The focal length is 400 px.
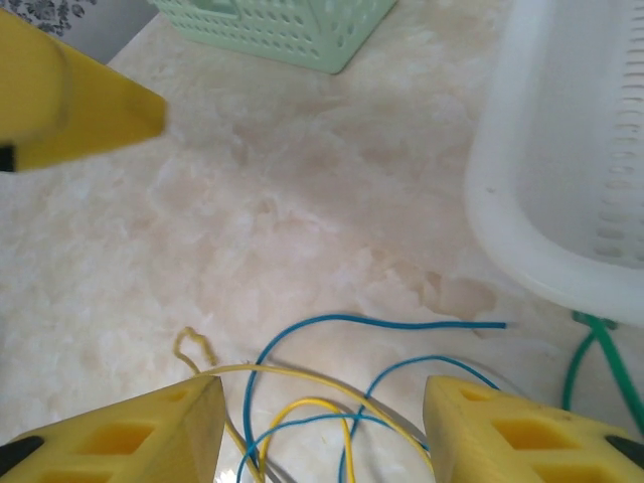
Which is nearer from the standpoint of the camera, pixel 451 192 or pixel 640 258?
pixel 640 258

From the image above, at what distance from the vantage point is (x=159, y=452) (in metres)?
0.061

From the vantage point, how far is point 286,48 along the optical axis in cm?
32.9

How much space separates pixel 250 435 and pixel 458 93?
0.255 m

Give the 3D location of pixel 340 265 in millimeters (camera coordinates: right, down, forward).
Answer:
(11, 12, 245)

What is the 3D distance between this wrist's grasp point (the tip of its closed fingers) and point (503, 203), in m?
0.070

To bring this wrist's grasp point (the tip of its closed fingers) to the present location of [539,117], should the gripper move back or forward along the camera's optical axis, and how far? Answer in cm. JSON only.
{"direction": "forward", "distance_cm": 3.8}

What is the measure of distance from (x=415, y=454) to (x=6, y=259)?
405 millimetres

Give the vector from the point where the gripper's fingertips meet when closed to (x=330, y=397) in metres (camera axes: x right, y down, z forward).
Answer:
(0.004, 0.046, 0.117)

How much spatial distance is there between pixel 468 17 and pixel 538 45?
20.4 cm

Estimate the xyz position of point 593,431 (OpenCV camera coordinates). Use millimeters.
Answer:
(45, 31, 65)

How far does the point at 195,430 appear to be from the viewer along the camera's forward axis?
7.5cm

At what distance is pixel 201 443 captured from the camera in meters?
0.079

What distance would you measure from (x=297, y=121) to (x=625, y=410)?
10.71 inches

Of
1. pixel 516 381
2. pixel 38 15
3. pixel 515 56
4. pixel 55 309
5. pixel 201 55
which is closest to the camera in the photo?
pixel 515 56

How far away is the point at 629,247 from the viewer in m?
0.190

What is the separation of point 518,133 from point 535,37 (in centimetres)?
4.2

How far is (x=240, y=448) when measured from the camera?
213 millimetres

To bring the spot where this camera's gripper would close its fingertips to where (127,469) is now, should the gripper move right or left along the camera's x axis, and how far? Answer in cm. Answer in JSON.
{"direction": "left", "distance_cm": 2.9}

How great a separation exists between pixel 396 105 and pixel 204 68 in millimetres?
225

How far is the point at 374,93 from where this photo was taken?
0.988 feet

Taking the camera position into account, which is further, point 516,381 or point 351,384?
point 351,384

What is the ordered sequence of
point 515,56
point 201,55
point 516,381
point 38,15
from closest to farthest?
point 515,56
point 516,381
point 201,55
point 38,15

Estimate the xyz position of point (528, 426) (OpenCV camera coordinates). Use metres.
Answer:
(0.037, 0.033, 0.071)

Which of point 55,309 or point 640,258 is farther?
point 55,309

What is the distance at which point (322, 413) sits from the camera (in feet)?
0.682

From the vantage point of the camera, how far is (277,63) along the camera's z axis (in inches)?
14.29
